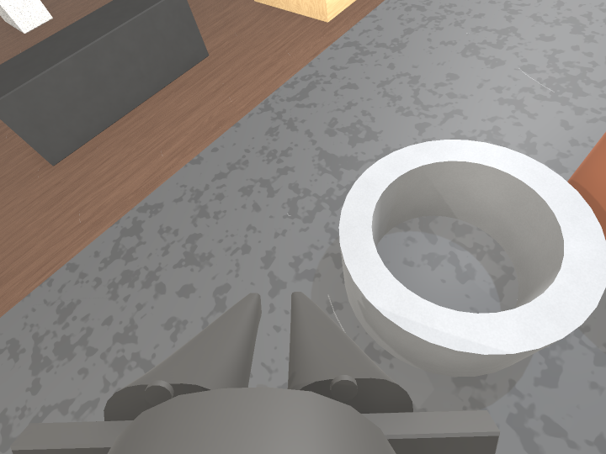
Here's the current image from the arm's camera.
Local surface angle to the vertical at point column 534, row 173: 90 degrees
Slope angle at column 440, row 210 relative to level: 90 degrees
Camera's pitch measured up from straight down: 33 degrees
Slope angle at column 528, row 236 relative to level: 90 degrees
